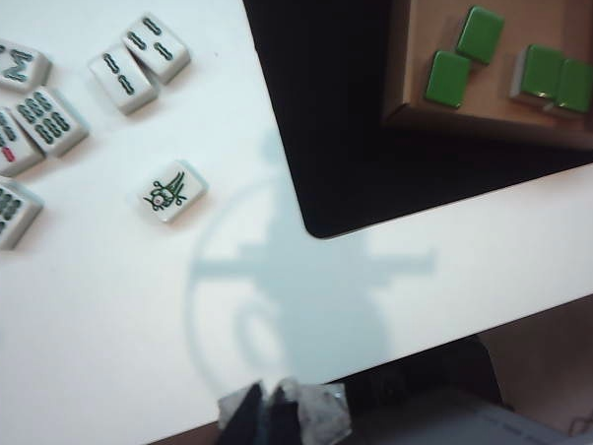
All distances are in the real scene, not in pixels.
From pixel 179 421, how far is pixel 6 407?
135mm

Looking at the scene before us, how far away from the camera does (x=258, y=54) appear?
15.23 inches

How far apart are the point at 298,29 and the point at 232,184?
147mm

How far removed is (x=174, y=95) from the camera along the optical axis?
1.248 feet

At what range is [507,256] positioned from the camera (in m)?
0.406

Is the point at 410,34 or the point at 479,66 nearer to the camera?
the point at 410,34

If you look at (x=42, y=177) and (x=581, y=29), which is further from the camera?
(x=581, y=29)

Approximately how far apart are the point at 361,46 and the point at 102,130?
0.231 meters

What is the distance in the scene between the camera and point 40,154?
36.1 centimetres

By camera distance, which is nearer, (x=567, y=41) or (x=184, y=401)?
(x=184, y=401)

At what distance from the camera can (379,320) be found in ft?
1.285

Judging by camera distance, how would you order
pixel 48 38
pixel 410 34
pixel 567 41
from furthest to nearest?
pixel 567 41, pixel 48 38, pixel 410 34

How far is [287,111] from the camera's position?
38.8 centimetres

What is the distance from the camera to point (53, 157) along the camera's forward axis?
0.369 meters

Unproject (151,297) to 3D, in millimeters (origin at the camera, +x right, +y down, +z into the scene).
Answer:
(-120, 62, 373)

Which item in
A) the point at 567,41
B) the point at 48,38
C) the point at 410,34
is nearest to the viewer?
the point at 410,34

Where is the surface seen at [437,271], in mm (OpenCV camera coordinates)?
(127, 44, 399)

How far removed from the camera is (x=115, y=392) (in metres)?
0.368

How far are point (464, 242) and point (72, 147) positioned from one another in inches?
13.56

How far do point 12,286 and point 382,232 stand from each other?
30.7 centimetres

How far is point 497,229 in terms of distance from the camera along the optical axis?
0.405 m

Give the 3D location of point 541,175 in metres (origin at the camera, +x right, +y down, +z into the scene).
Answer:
(0.226, -0.043, 0.409)

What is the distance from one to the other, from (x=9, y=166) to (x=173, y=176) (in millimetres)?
121
